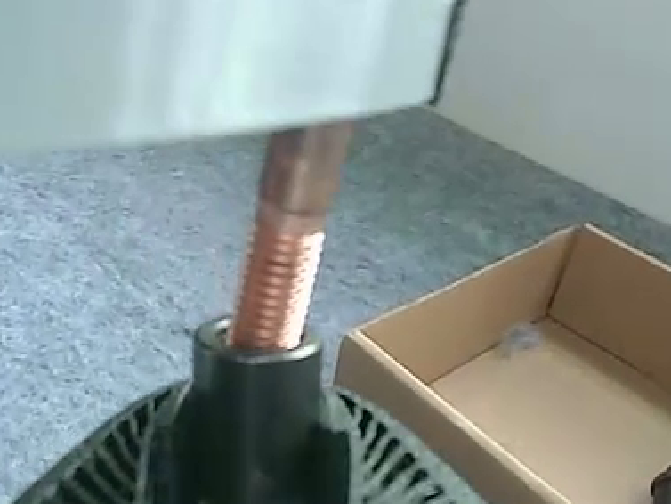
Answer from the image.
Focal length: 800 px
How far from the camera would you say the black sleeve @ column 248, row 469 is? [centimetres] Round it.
11
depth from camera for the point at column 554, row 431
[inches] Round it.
13
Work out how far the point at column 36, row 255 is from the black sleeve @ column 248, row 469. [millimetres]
292
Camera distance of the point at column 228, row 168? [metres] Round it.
0.47
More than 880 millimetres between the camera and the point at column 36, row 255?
no
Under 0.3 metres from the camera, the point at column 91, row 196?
no
